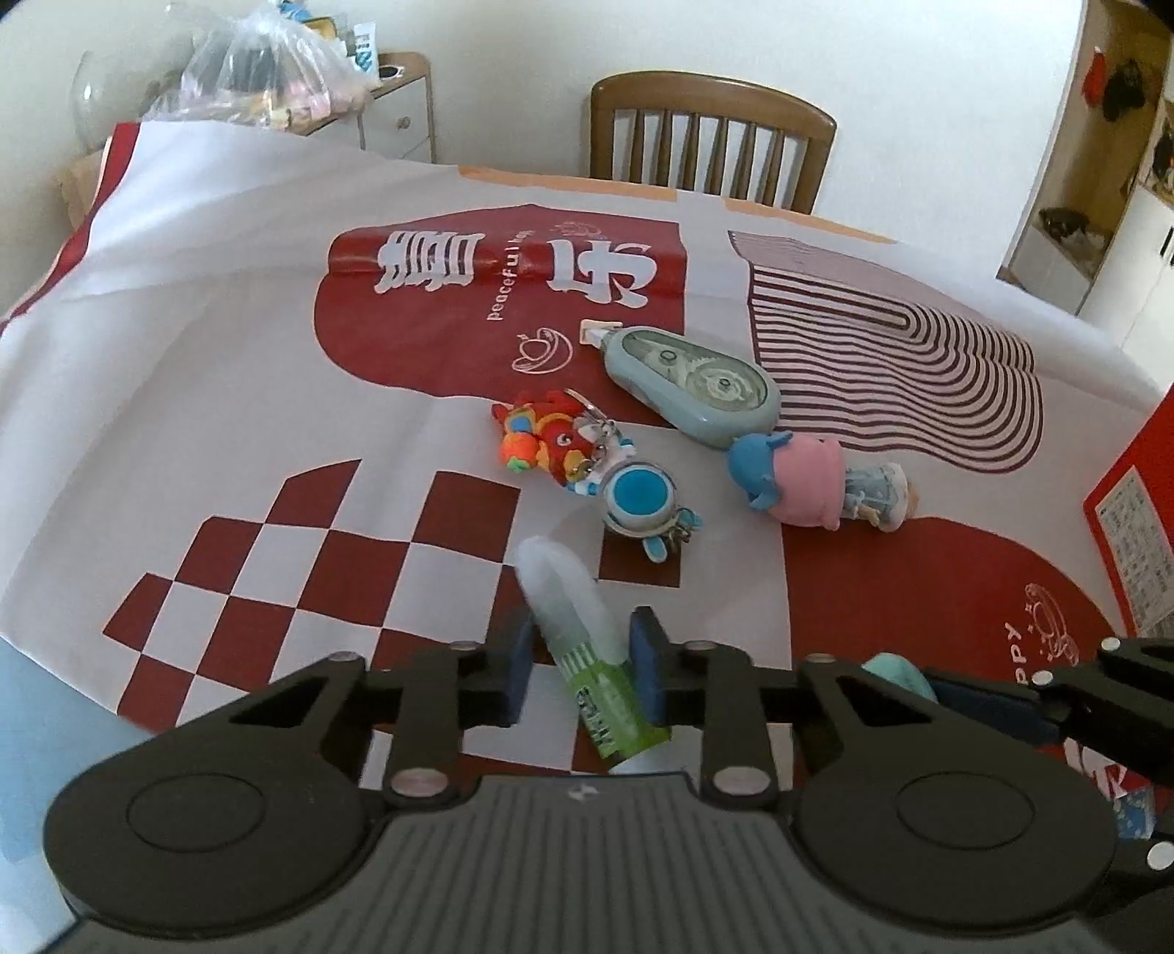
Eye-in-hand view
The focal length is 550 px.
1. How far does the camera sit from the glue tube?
141 millimeters
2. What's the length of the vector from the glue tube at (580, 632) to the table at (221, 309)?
300 millimeters
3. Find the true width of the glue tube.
18 millimeters
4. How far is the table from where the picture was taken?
274 millimeters
